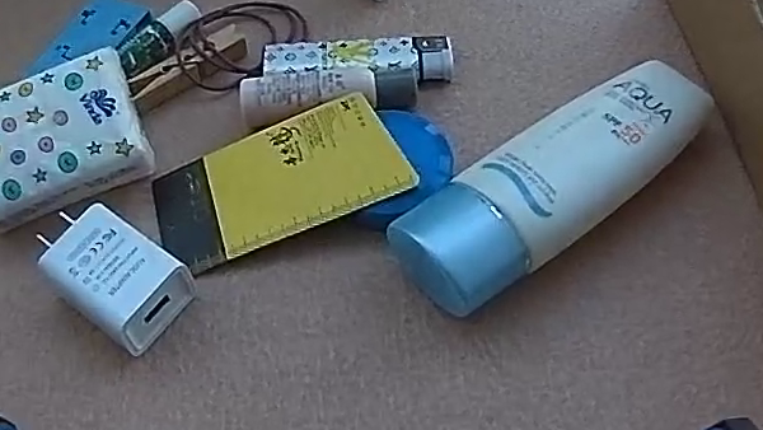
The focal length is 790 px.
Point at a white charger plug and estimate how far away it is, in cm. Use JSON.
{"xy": [120, 279], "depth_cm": 26.2}
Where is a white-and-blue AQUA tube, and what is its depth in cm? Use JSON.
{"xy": [549, 186], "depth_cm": 26.4}
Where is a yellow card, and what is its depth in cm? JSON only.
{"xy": [308, 192], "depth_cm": 29.1}
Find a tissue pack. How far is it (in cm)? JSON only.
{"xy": [54, 141], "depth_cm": 29.3}
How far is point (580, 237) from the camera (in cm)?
28.3
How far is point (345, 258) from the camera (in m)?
0.29
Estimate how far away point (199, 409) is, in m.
0.26
